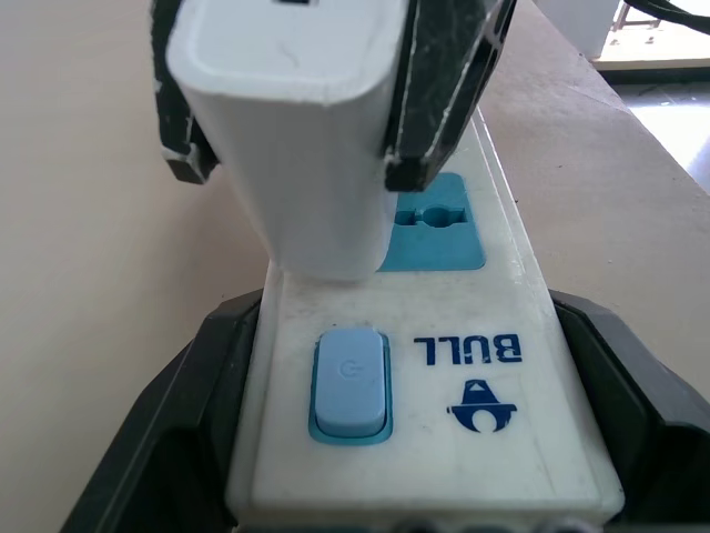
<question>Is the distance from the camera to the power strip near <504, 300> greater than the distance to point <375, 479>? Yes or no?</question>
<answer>yes</answer>
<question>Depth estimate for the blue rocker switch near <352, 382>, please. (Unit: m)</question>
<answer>0.074 m</answer>
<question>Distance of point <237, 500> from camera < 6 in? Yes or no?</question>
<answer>yes</answer>
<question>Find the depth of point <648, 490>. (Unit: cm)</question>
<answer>6.3 cm</answer>
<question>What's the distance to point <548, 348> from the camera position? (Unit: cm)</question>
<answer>8.0 cm</answer>
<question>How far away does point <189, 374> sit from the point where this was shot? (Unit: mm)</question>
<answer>70 mm</answer>
